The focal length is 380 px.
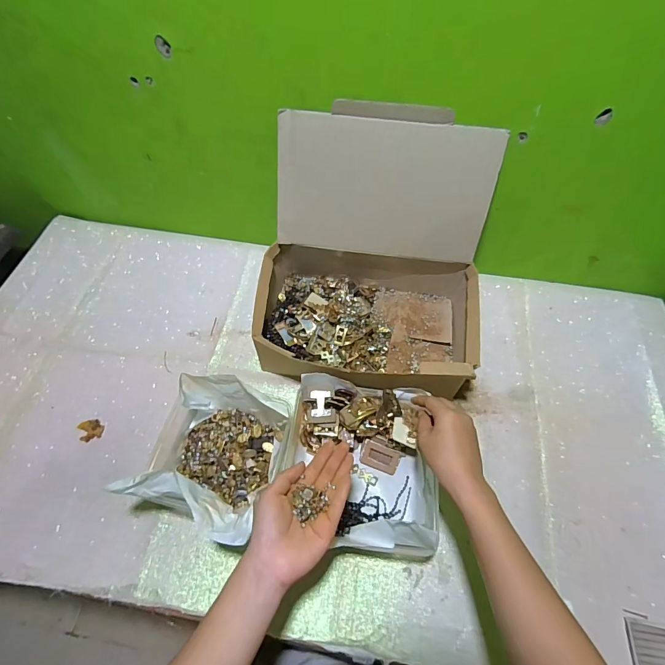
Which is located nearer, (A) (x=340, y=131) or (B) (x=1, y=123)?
(A) (x=340, y=131)

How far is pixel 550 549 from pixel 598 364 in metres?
0.309

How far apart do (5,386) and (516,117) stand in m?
0.843

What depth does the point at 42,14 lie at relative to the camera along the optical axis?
1.563 ft

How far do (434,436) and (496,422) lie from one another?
0.690ft

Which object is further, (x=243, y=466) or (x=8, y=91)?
(x=8, y=91)

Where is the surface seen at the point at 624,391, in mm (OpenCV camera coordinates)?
(464, 93, 596)

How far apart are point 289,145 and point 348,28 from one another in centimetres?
15.4

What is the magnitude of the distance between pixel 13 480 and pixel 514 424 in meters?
0.732

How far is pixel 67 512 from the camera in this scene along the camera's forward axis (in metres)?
0.513

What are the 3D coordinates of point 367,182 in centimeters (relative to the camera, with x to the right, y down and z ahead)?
(5.3, -22.7, 56.8)

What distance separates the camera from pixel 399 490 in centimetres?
52.7

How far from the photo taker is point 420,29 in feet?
1.445

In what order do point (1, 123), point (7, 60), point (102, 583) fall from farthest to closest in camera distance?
point (1, 123) → point (7, 60) → point (102, 583)

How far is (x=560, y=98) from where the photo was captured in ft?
1.484

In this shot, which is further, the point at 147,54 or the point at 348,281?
the point at 348,281

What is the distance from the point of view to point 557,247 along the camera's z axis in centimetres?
64.0

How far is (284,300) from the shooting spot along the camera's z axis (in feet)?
2.192

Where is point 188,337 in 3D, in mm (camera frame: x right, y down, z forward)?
(-247, 9, 645)

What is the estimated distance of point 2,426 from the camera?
57.0 centimetres

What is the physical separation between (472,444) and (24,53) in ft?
2.557

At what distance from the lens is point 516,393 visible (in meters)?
0.600

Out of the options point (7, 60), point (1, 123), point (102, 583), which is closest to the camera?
point (102, 583)
